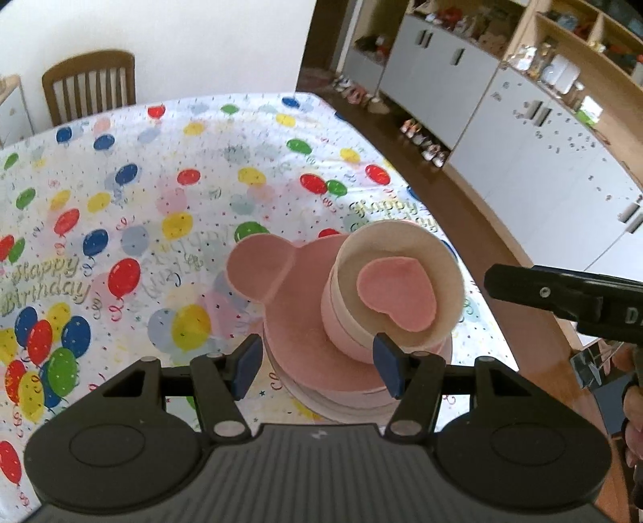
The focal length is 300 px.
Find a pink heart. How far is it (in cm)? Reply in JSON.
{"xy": [398, 296], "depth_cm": 26.3}
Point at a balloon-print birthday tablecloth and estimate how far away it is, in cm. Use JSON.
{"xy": [141, 201], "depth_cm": 36.1}
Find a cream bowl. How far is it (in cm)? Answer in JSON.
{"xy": [406, 250], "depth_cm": 27.0}
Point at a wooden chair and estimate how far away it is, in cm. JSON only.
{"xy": [91, 87], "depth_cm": 77.7}
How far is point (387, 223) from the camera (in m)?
0.253
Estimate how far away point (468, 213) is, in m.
1.867
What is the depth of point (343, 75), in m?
2.632
